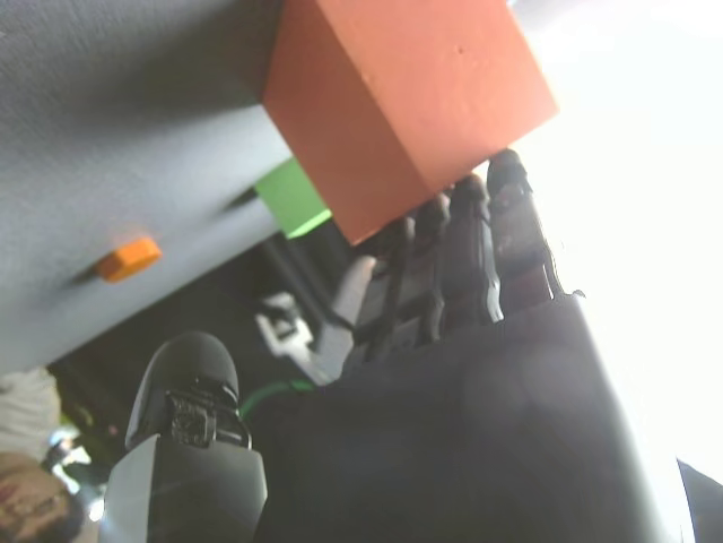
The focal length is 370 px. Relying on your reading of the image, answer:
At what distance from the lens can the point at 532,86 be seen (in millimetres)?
177

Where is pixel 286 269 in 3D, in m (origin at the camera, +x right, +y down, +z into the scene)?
(-0.217, -0.041, 0.804)

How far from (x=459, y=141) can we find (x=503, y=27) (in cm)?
6.5

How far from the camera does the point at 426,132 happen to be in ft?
0.497

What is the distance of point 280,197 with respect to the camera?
1.245 ft

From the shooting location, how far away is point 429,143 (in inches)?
5.98

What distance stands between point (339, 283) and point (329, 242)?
9.7 cm

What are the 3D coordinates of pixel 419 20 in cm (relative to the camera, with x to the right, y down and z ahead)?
(1.4, -11.0, 15.3)

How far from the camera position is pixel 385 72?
146 mm

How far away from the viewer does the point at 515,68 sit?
0.568 feet

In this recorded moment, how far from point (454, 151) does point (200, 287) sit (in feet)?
2.357

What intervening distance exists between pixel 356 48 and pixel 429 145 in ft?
0.148

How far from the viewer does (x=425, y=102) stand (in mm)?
152

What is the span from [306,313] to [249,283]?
13.8 cm

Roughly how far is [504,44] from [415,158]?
7.8cm

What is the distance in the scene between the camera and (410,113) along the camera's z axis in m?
0.149

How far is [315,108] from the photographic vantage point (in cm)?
17.9

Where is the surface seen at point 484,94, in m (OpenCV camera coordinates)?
(0.043, -0.086, 0.165)
